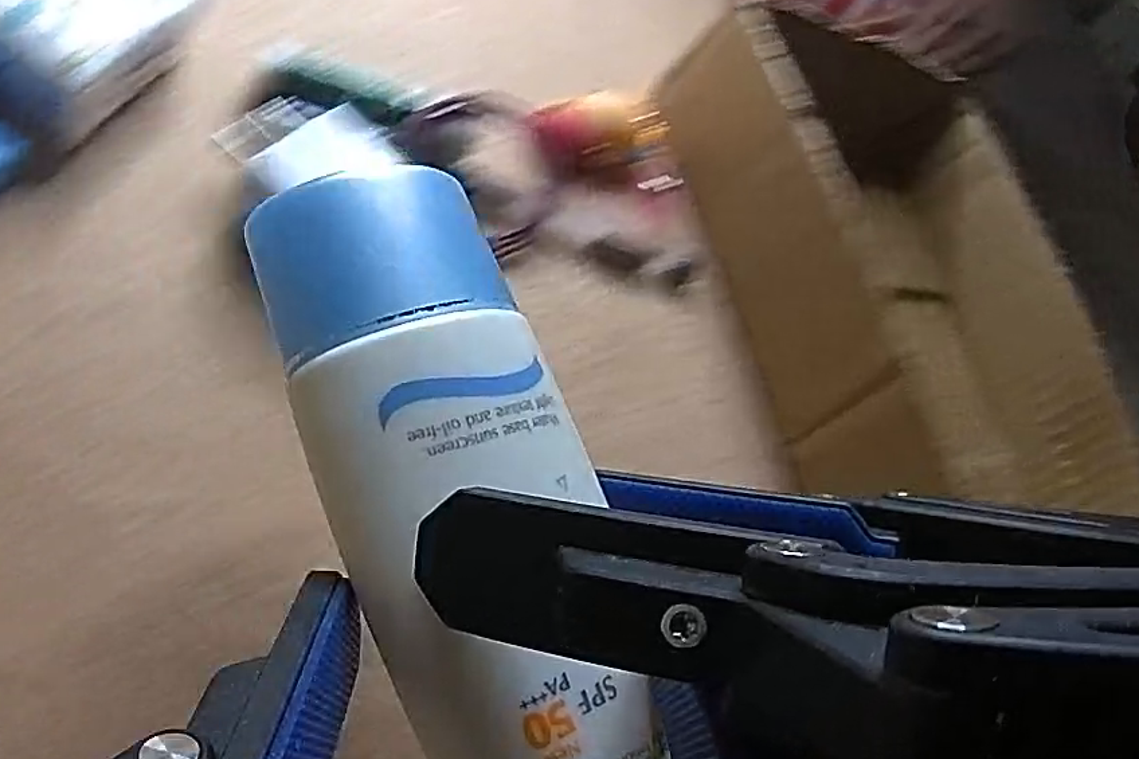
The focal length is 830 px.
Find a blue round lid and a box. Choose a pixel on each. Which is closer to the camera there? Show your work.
Blue round lid: pixel (352, 258), depth ≈ 12.4 cm
Box: pixel (860, 325), depth ≈ 22.5 cm
Comparison: 12.4 < 22.5
Closer: blue round lid
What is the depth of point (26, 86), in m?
0.18
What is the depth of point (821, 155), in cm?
23.5
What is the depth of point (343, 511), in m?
0.12
